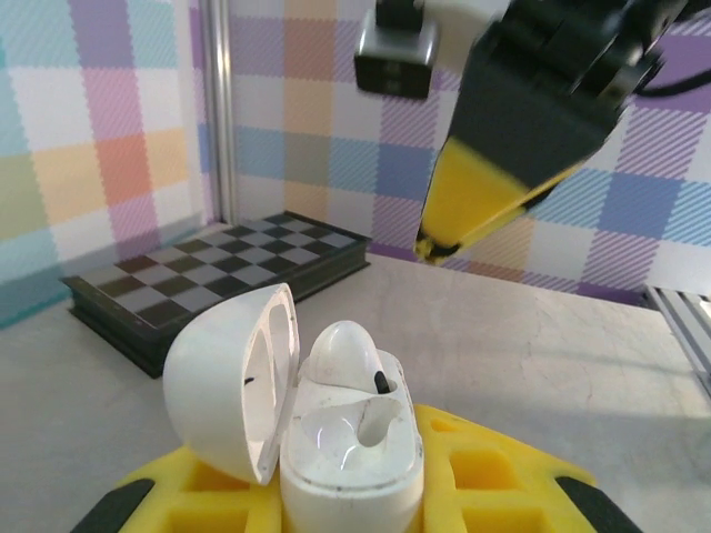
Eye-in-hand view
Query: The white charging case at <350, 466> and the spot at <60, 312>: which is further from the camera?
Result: I think the spot at <60, 312>.
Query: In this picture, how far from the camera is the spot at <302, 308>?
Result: Roughly 54.1 cm.
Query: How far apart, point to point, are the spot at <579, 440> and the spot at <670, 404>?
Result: Close to 12.4 cm.
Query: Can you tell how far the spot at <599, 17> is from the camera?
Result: Somewhere near 16.6 cm.
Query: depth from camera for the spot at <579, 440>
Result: Somewhere near 37.0 cm.
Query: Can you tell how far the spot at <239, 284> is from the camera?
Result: The depth is 50.0 cm.
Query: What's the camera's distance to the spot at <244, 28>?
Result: Looks like 72.1 cm.
